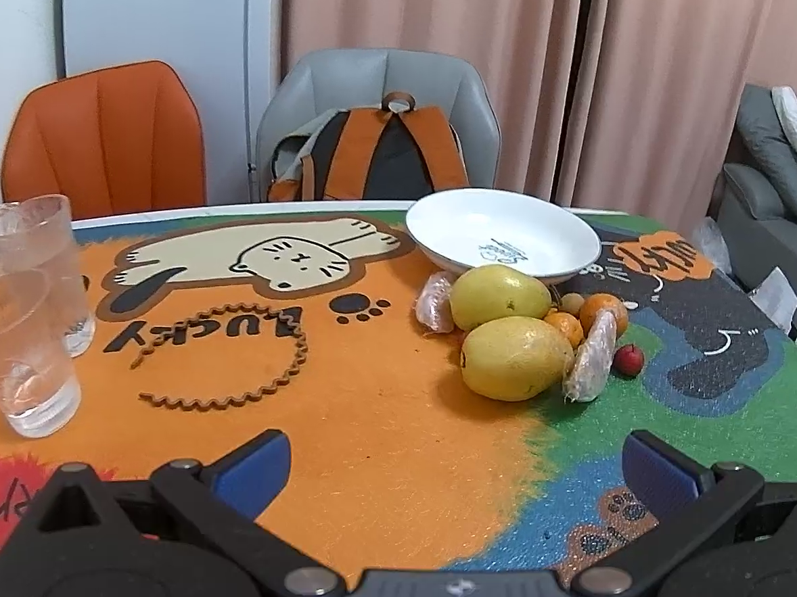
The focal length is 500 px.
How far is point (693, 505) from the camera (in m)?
0.077
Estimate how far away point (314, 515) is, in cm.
27.1
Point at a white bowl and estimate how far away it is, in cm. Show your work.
Location: (465, 228)
Edges: (406, 223), (600, 245)
Span in the image = sqrt((600 - 406)^2 + (245 - 223)^2) = 195 px
True span ≈ 20.7 cm
Distance = focal length * true span / span in the image = 500 * 20.7 / 195 = 53.1 cm
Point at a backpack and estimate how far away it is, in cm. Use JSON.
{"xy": [383, 151], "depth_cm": 86.3}
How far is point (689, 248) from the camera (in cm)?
65.0
